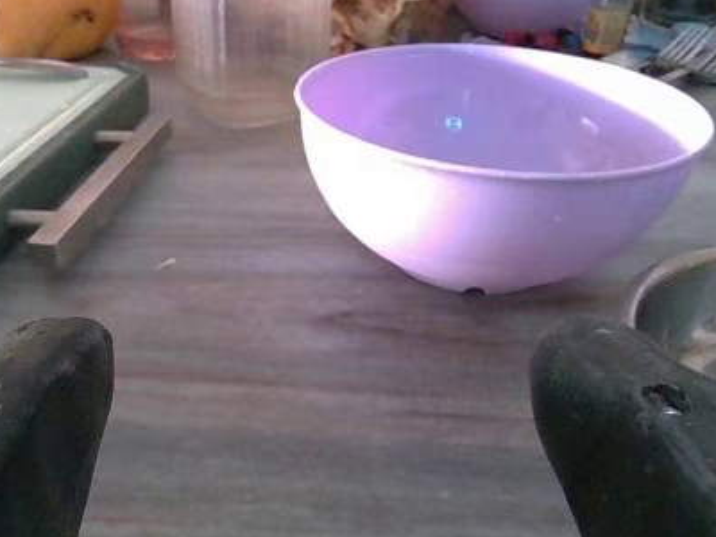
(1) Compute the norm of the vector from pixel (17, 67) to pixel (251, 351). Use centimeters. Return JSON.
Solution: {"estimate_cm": 28.1}
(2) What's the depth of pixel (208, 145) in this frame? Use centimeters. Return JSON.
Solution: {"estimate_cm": 37.1}
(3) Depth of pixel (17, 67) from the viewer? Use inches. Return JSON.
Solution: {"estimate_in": 15.9}
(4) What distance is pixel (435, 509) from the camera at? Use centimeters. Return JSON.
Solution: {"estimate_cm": 17.9}
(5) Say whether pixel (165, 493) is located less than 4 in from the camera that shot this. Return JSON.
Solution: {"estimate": false}
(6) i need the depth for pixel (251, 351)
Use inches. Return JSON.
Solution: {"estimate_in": 8.9}
